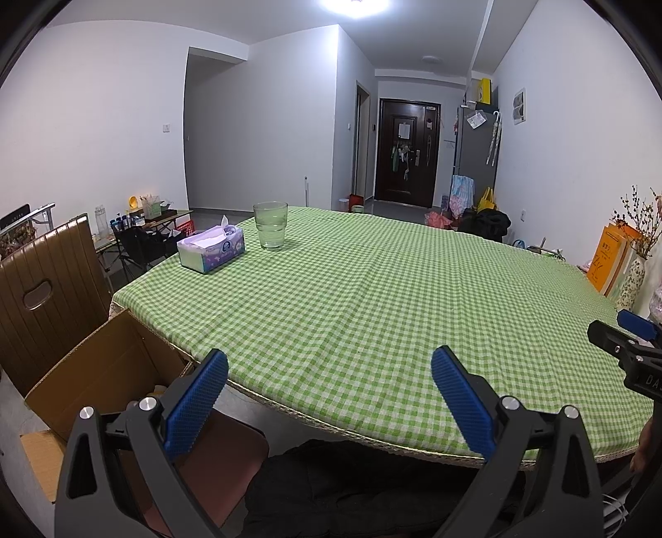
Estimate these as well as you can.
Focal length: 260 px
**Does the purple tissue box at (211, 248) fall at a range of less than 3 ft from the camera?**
Yes

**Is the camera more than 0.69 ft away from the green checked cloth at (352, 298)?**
Yes

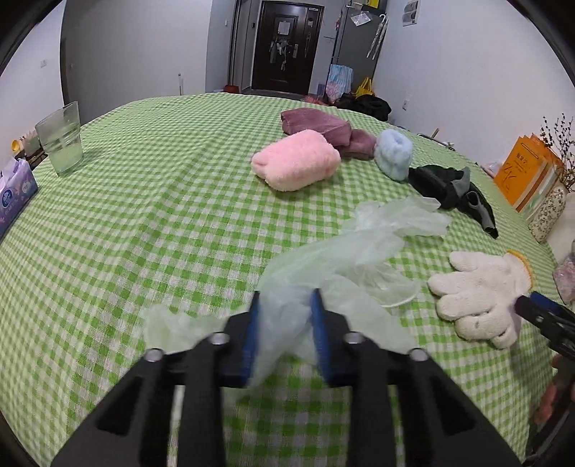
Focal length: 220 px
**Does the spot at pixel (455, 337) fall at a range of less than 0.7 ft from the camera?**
Yes

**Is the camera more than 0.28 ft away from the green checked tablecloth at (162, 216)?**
Yes

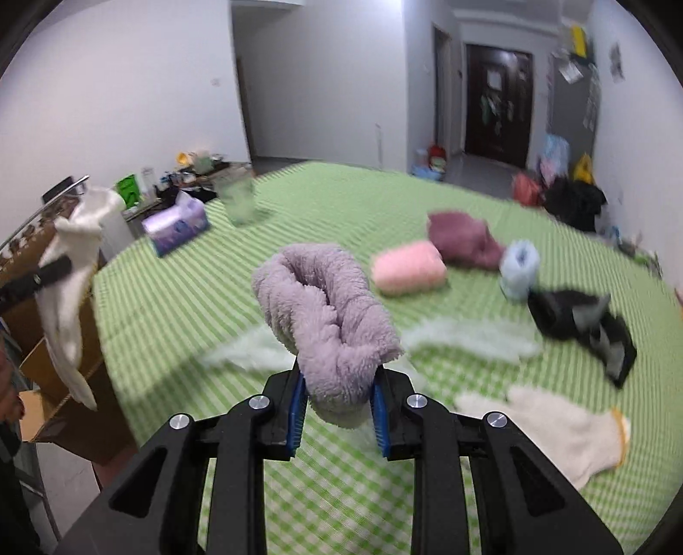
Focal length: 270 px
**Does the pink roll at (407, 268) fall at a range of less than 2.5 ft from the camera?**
Yes

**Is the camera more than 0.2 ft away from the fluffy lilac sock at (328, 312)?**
Yes

